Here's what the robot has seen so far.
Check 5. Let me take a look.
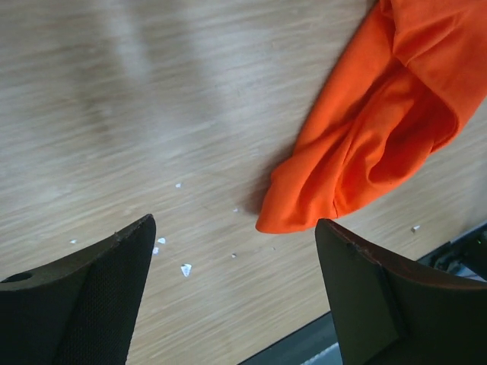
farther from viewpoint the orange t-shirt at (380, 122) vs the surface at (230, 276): surface at (230, 276)
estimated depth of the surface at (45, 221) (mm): 190
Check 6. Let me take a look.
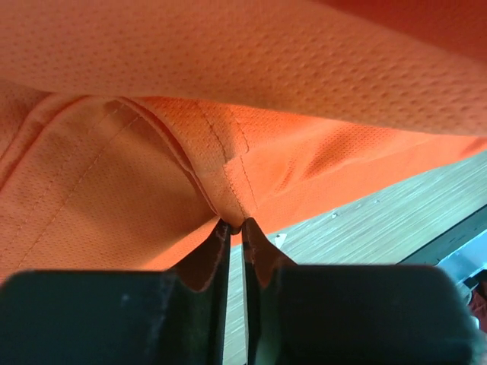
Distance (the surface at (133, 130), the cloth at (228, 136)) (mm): 33
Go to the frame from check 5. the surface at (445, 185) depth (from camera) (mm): 411
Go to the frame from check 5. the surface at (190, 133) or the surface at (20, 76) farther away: surface at (190, 133)
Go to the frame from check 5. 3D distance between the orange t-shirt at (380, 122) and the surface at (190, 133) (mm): 147
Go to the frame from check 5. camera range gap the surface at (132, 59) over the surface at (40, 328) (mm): 104
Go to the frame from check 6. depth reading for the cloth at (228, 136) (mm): 100
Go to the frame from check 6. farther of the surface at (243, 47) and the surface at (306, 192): surface at (306, 192)
